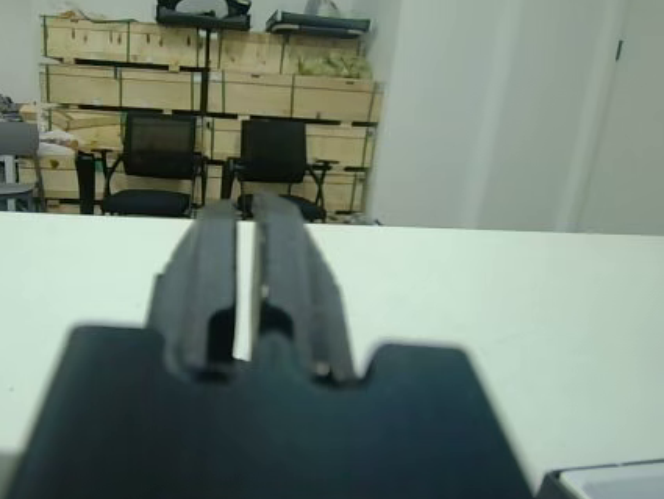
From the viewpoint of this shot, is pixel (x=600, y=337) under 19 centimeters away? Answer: no
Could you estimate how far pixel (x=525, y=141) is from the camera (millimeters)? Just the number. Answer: 3173
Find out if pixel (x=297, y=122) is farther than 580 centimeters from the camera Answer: no
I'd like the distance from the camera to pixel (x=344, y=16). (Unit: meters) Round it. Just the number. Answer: 3.29
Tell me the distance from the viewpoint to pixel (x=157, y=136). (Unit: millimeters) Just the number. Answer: 2678
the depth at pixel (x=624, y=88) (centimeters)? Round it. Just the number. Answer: 302
